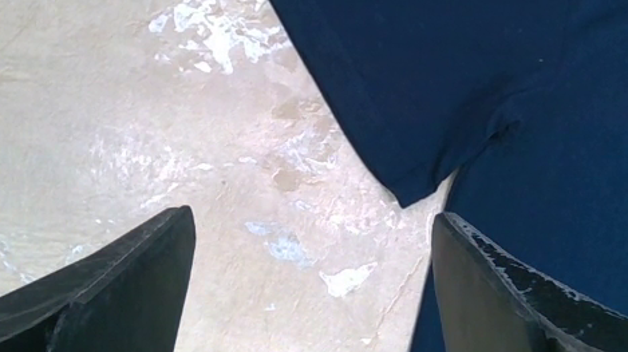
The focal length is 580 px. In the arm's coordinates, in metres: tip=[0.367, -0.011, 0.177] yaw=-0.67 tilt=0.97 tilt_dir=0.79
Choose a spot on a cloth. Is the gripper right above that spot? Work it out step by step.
Cloth: pixel (587, 3)
Spot straight below the gripper: (279, 208)
Error right in the picture ≈ 0.179 m
Error up in the picture ≈ 0.120 m
Picture right, in the arm's axes = (cos(yaw), sin(yaw)) = (cos(-0.67), sin(-0.67)) = (0.784, -0.621)
Picture up, in the arm's axes = (-sin(yaw), cos(yaw)) = (0.621, 0.784)
Move = error right × picture right + error up × picture up = 0.179 × (0.784, -0.621) + 0.120 × (0.621, 0.784) = (0.215, -0.017) m
Goal = tip + move = (0.367, -0.011) + (0.215, -0.017) = (0.582, -0.028) m
Length of the move = √(0.215² + (-0.017)²) = 0.216 m
Lined up (within 0.02 m)? 0.216 ≥ 0.02, so no
